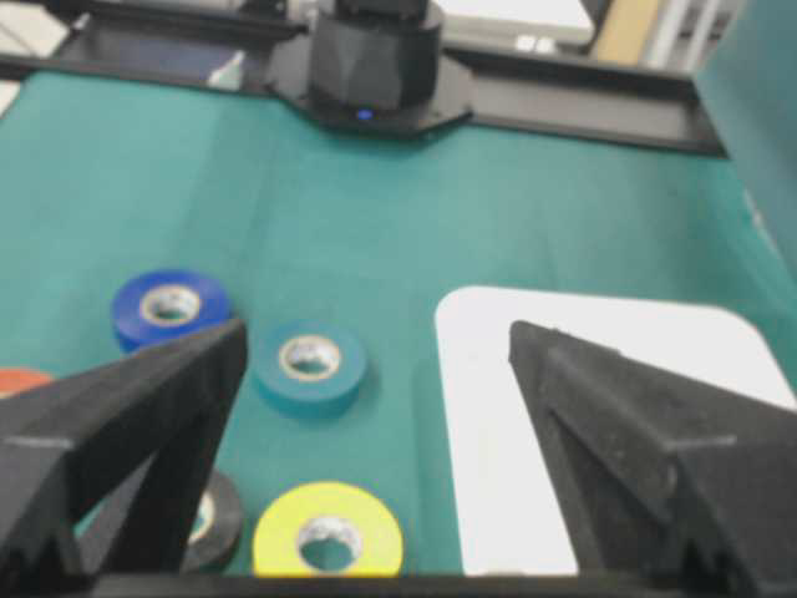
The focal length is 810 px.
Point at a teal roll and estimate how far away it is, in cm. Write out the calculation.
Location: (311, 364)
Edge pixels: (254, 369), (365, 369)
Apparent size = 365 - 254 = 111 px
Real size ≈ 6.8 cm
Depth = focal length · real size / apparent size = 810 · 6.8 / 111 = 49.6 cm
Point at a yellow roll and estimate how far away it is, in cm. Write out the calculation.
Location: (325, 510)
Edge pixels: (257, 529), (399, 529)
Apparent size = 399 - 257 = 142 px
Real size ≈ 7.3 cm
Depth = focal length · real size / apparent size = 810 · 7.3 / 142 = 41.6 cm
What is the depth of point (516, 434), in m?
0.502
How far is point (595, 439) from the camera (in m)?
0.110
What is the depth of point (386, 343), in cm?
54.9
